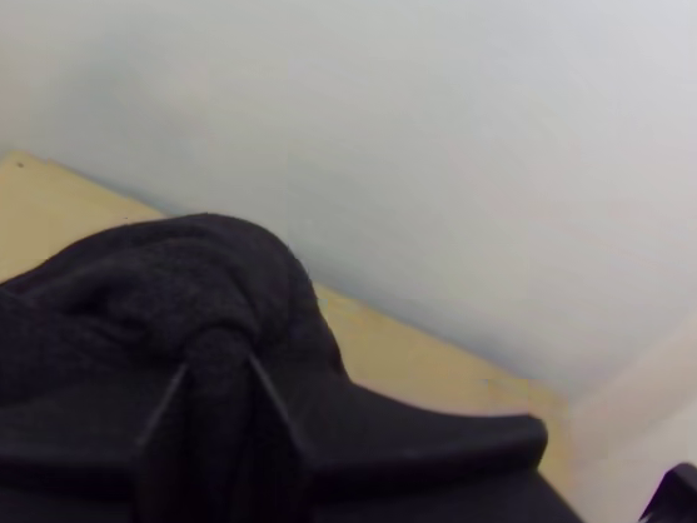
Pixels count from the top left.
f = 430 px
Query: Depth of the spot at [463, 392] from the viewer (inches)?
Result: 28.5 in.
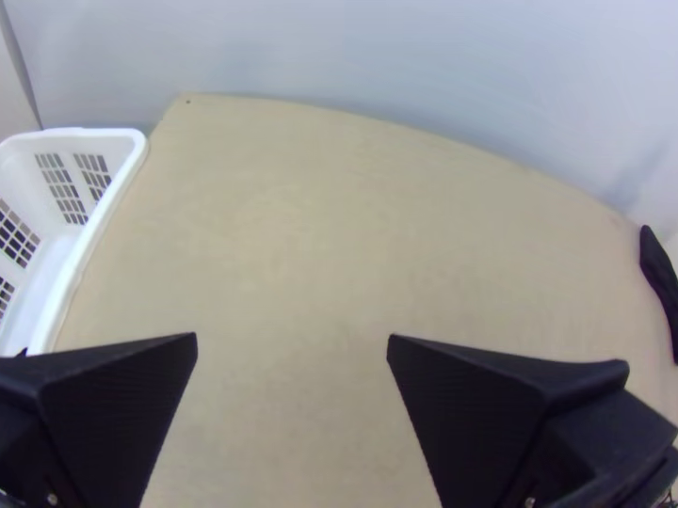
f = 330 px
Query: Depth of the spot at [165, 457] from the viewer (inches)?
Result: 7.9 in.
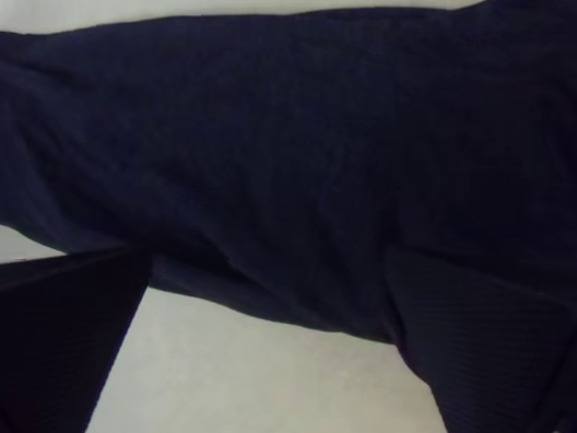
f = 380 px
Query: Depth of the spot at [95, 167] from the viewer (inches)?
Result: 7.8 in.
